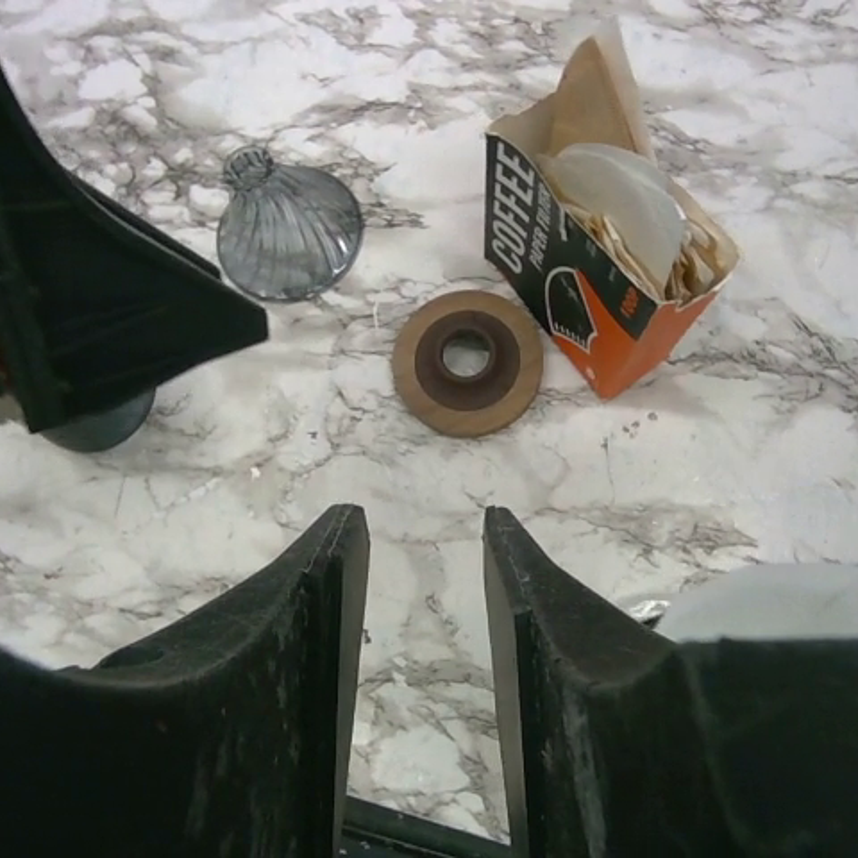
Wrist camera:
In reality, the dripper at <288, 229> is 10.9 centimeters wide.
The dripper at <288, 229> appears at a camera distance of 51.2 centimeters.
